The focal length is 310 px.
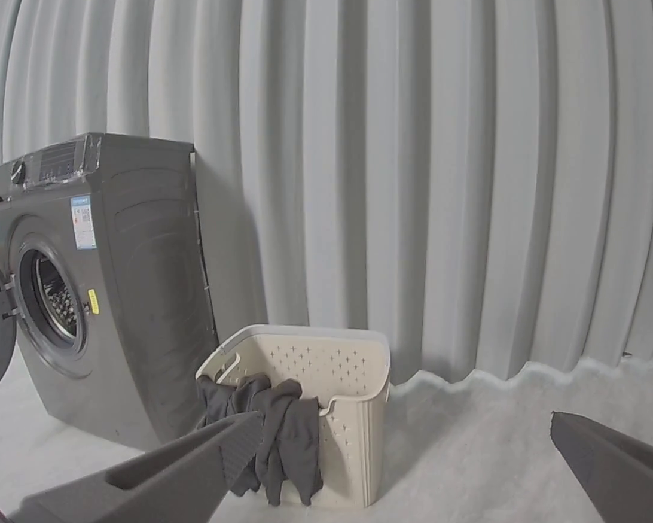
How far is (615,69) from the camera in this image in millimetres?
594

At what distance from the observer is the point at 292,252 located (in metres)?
1.027

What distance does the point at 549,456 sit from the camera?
0.612m

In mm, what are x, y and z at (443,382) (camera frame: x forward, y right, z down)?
(1015, 405, 441)

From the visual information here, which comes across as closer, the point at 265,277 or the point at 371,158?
the point at 371,158

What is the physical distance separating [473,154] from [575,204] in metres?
0.380

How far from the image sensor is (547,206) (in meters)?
0.794

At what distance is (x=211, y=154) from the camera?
37.73 inches

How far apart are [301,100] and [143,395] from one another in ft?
3.067

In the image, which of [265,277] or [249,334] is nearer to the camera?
[249,334]

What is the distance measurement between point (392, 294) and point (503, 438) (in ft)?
1.804

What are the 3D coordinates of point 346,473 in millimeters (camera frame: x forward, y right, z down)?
(569, 23, 436)

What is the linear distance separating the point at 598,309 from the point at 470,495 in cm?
79.7

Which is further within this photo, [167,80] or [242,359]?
[167,80]

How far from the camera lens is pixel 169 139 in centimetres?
101.9

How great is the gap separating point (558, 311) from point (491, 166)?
563 mm

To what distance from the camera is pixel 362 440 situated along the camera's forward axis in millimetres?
530

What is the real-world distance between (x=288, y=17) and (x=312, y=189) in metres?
0.552

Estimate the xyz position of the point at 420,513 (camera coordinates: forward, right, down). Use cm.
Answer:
(56.3, 18.2, 57.5)

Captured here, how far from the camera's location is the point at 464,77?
0.729 metres

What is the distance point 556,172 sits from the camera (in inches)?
30.34
